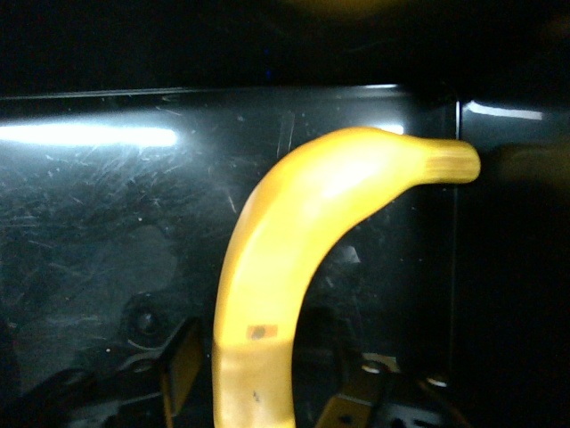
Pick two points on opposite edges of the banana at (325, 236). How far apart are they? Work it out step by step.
Physical span ≈ 12.2 cm
Opposite edges: (213, 391), (400, 135)
Apparent span = √((400 - 213)² + (391 - 135)²) = 317 px
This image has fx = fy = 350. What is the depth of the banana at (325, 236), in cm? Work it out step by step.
Depth = focal length × physical span / apparent span = 350 × 12.2 / 317 = 13.5 cm
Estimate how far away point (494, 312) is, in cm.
14.1
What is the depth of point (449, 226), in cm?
16.2
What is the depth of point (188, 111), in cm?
15.6
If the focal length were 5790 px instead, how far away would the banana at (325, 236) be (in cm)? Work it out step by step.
Depth = focal length × physical span / apparent span = 5790 × 12.2 / 317 = 222.8 cm
